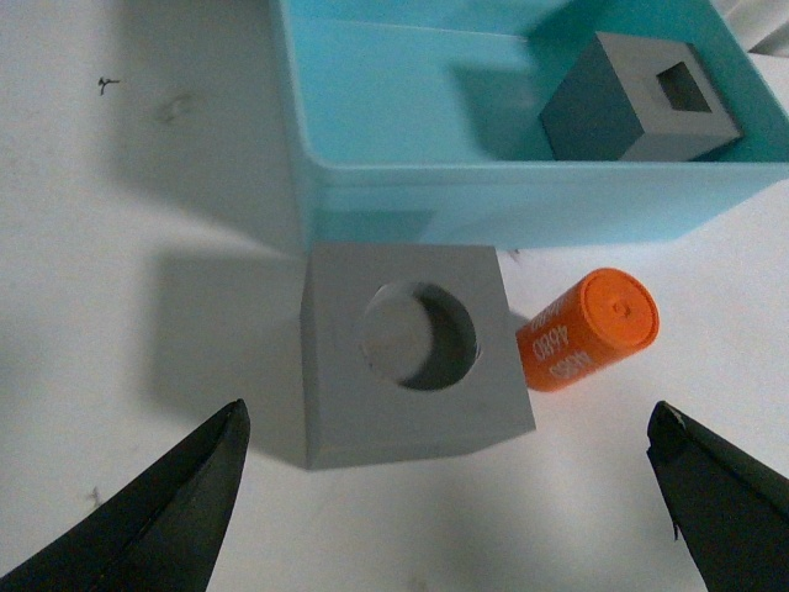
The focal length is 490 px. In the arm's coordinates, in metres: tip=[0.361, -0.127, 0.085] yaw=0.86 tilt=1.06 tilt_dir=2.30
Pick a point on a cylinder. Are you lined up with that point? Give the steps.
Cylinder: pixel (604, 320)
Spot straight below the gripper: (322, 509)
Offset right in the picture ≈ 0.118 m
Offset up in the picture ≈ 0.081 m
Picture right, in the arm's axes = (cos(yaw), sin(yaw)) = (cos(0.86), sin(0.86)) = (0.652, 0.758)
Picture up, in the arm's axes = (-sin(yaw), cos(yaw)) = (-0.758, 0.652)
Move = offset right × picture right + offset up × picture up = 0.118 × (0.652, 0.758) + 0.081 × (-0.758, 0.652) = (0.016, 0.142) m
New position = tip + move = (0.361, -0.127) + (0.016, 0.142) = (0.377, 0.015) m
Length of the move = √(0.016² + 0.142²) = 0.143 m
Lined up (within 0.02 m)? 0.143 ≥ 0.02, so no
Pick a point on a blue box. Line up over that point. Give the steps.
Blue box: pixel (414, 99)
Spot straight below the gripper: (322, 509)
Offset right in the picture ≈ 0.043 m
Offset up in the picture ≈ 0.295 m
Picture right, in the arm's axes = (cos(yaw), sin(yaw)) = (cos(0.86), sin(0.86)) = (0.652, 0.758)
Picture up, in the arm's axes = (-sin(yaw), cos(yaw)) = (-0.758, 0.652)
Move = offset right × picture right + offset up × picture up = 0.043 × (0.652, 0.758) + 0.295 × (-0.758, 0.652) = (-0.196, 0.225) m
New position = tip + move = (0.361, -0.127) + (-0.196, 0.225) = (0.165, 0.098) m
Length of the move = √((-0.196)² + 0.225²) = 0.298 m
Lined up before moving (within 0.02 m)? 0.298 ≥ 0.02, so no
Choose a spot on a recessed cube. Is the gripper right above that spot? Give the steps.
Recessed cube: pixel (636, 99)
Spot straight below the gripper: (322, 509)
Offset right in the picture ≈ 0.171 m
Offset up in the picture ≈ 0.245 m
Picture right, in the arm's axes = (cos(yaw), sin(yaw)) = (cos(0.86), sin(0.86)) = (0.652, 0.758)
Picture up, in the arm's axes = (-sin(yaw), cos(yaw)) = (-0.758, 0.652)
Move = offset right × picture right + offset up × picture up = 0.171 × (0.652, 0.758) + 0.245 × (-0.758, 0.652) = (-0.074, 0.289) m
New position = tip + move = (0.361, -0.127) + (-0.074, 0.289) = (0.287, 0.162) m
Length of the move = √((-0.074)² + 0.289²) = 0.298 m
Lined up (within 0.02 m)? 0.298 ≥ 0.02, so no
